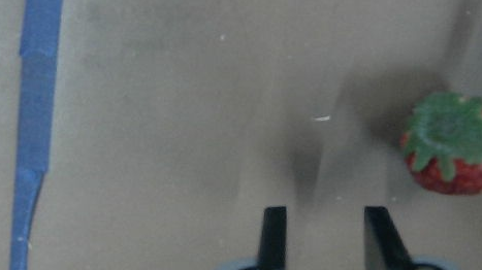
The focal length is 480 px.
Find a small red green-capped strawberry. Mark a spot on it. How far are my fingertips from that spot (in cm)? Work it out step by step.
Where the fingertips would meet: at (325, 237), depth: about 16.0 cm
Small red green-capped strawberry: at (451, 146), depth: about 15.2 cm
Forward = object depth - fingertip depth = 15.2 - 16.0 = -0.8 cm
Right of the fingertips: about 3.9 cm
Down from the fingertips: about -3.2 cm
Distance = sqrt(forward^2 + right^2 + down^2) = sqrt((-0.8)^2 + 3.9^2 + (-3.2)^2) = 5.1 cm
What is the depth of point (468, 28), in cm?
15.9
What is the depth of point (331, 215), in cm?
17.5
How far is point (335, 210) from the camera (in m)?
0.175
